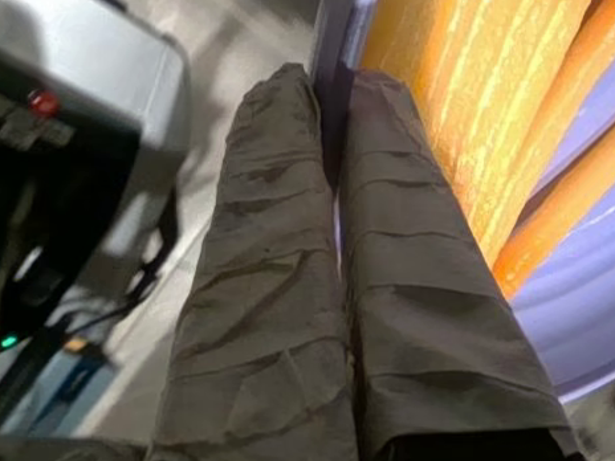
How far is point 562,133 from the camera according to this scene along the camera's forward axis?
0.177 metres

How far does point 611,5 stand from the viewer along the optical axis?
176 millimetres

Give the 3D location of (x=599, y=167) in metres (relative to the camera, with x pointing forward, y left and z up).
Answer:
(0.198, -0.064, 0.015)

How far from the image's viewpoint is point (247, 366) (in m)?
0.084

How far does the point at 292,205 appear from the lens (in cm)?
10.2

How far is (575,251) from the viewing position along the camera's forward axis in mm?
224

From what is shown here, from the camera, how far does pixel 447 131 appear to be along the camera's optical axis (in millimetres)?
152

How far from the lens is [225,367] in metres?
0.085

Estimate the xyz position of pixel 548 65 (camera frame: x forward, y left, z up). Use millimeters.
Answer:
(160, -43, 30)

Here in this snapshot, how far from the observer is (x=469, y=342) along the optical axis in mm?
86

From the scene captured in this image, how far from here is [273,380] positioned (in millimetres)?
83
